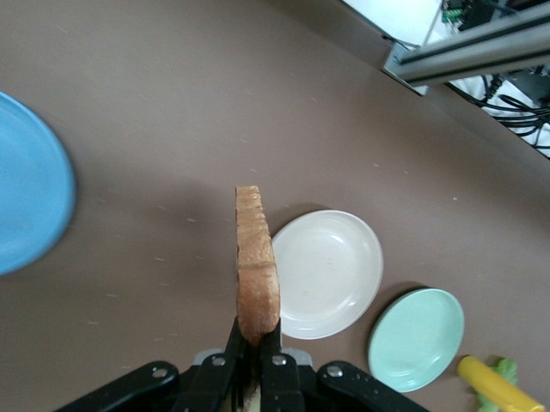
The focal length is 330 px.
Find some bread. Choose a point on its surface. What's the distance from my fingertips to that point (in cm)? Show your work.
Where the fingertips would meet: pixel (257, 335), depth ≈ 16.4 cm
Bread: pixel (259, 295), depth ≈ 13.5 cm
Forward = object depth - fingertip depth = 13.5 - 16.4 = -2.9 cm
Right of the fingertips ≈ 0.3 cm
Down from the fingertips ≈ -2.7 cm
Straight-line distance = √(forward² + right² + down²) = √((-2.9)² + 0.3² + (-2.7)²) = 4.0 cm
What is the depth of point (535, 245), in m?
0.683
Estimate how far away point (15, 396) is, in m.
0.401
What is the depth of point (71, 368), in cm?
41.7
